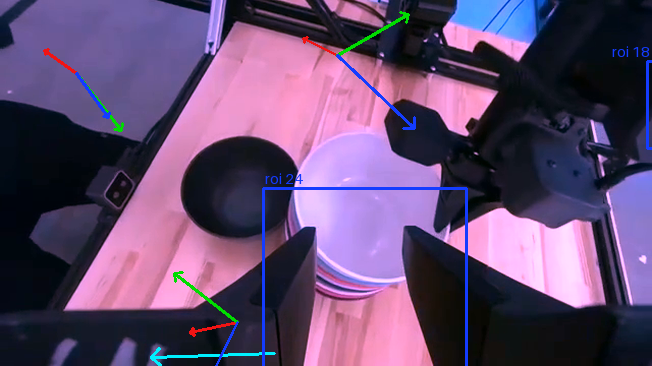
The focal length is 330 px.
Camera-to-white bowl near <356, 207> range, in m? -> 0.367 meters
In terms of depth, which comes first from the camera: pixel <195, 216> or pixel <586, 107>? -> pixel <586, 107>
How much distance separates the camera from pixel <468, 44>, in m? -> 0.748 meters
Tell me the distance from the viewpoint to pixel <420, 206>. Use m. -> 0.339 meters
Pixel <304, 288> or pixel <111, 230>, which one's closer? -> pixel <304, 288>
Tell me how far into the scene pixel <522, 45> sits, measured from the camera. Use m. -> 0.781 meters
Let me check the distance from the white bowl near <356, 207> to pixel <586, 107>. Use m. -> 0.222 meters
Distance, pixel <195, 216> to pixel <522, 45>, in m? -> 0.814 meters
